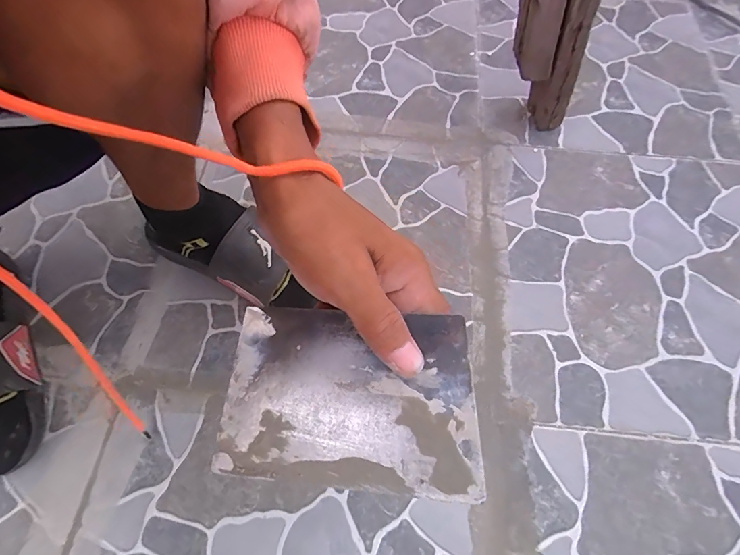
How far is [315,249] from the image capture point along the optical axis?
189 mm

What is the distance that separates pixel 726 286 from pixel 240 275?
0.583 m

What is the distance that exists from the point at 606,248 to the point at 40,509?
679 millimetres

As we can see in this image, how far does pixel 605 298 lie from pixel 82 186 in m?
0.684

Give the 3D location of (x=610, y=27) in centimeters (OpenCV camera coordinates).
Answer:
(42.3, -44.0, 71.3)

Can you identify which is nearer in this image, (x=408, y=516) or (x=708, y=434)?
(x=408, y=516)

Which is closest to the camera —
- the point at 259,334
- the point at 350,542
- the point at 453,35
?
the point at 259,334

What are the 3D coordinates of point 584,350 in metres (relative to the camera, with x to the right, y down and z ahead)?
(0.244, 0.083, 0.462)

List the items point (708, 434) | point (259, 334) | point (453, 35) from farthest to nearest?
point (453, 35)
point (708, 434)
point (259, 334)

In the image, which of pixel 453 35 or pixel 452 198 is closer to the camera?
pixel 452 198

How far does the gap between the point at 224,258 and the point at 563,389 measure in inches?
15.49

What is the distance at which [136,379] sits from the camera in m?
0.435

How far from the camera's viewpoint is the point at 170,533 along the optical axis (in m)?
0.373

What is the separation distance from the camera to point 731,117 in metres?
0.640

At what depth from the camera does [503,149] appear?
589 mm

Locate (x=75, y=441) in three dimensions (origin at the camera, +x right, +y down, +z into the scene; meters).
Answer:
(-0.297, 0.165, 0.409)

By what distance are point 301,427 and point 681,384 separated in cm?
44.2

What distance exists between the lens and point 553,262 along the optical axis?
51.0cm

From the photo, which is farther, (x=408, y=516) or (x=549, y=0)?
(x=549, y=0)

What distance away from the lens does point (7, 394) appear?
0.387m

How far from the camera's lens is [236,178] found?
21.27 inches

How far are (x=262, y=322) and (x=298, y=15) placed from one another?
0.576 feet

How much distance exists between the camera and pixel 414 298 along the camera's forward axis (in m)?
0.209
